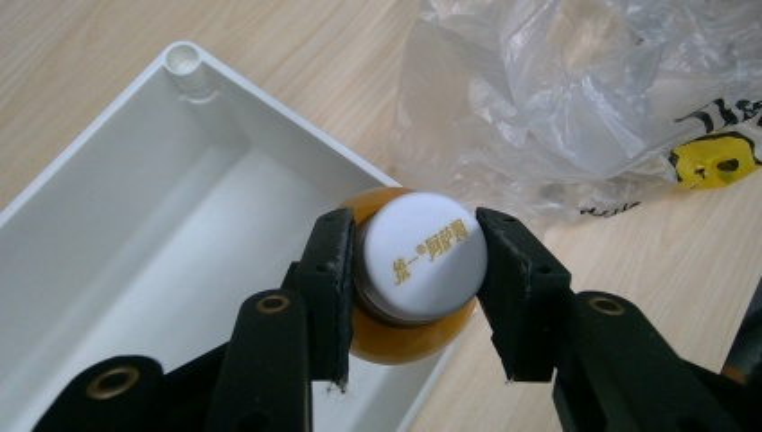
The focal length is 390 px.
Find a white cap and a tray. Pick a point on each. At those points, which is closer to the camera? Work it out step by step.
White cap: at (421, 238), depth ~ 8.8 cm
Tray: at (157, 227), depth ~ 24.7 cm
Compare the depths: 8.8 < 24.7
Answer: white cap
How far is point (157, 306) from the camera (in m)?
0.239
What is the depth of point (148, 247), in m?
0.245
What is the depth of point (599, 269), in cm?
26.7
